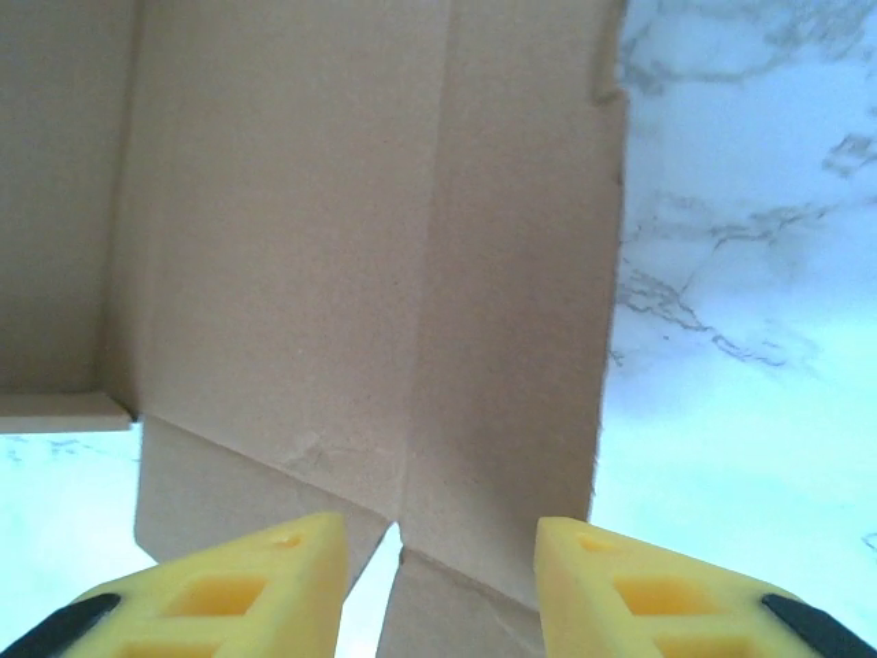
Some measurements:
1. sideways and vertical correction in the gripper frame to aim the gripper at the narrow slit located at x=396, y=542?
It's 1.7 cm to the left and 8.0 cm down.
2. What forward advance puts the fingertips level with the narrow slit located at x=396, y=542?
Around 7.8 cm forward.
